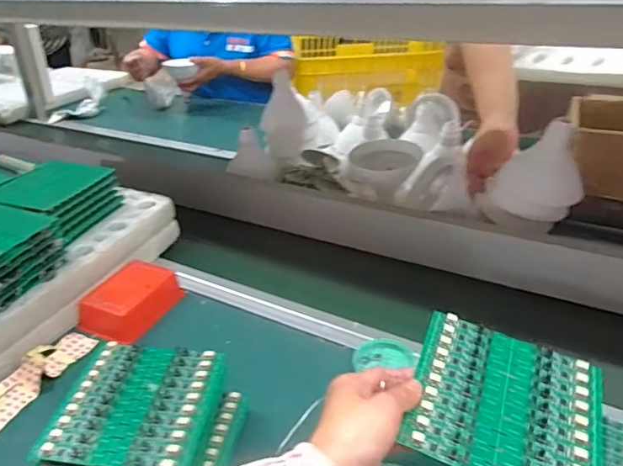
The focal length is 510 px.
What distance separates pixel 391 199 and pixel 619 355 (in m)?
0.39

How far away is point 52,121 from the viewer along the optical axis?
4.951 feet

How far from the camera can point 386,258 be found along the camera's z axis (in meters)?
0.81

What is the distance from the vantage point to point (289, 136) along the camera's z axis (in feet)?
3.34

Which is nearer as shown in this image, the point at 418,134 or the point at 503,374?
the point at 503,374

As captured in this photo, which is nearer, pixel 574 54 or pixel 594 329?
pixel 594 329

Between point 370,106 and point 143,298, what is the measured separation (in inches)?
33.49

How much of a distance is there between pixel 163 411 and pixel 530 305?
0.55 m

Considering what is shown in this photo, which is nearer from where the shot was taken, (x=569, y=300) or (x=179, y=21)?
(x=569, y=300)

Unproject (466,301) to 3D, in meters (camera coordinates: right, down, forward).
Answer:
(0.218, 0.100, 0.768)

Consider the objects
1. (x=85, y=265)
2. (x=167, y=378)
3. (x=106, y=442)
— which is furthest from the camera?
(x=85, y=265)

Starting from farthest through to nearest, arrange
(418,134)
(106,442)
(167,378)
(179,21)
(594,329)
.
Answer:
(179,21)
(418,134)
(594,329)
(167,378)
(106,442)

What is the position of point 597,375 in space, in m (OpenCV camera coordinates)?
(0.226, 0.116, 0.441)

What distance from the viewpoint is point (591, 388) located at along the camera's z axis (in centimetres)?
42.9

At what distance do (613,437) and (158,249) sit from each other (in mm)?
615

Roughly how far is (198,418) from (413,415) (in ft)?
0.60

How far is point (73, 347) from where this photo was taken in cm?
61.4

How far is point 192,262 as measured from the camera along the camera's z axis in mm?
803

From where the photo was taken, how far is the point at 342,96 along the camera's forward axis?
1245 mm

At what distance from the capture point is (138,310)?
635 mm

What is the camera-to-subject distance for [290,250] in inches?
33.23

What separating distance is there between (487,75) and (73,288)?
752mm

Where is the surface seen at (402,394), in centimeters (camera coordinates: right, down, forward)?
(6.2, 11.7, 37.7)
